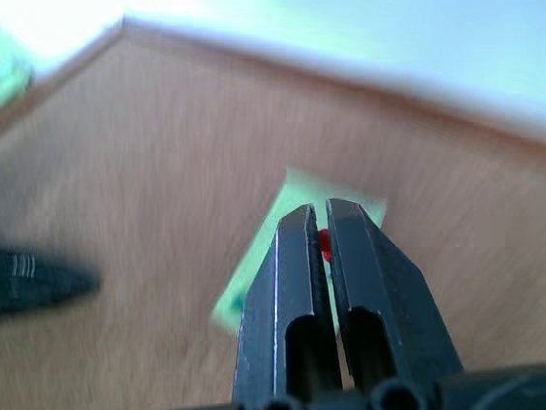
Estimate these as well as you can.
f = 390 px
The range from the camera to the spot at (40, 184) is 8.8 inches.
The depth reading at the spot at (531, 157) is 7.2 inches.
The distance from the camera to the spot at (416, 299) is 2.6 inches.
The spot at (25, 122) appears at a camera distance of 10.1 inches.
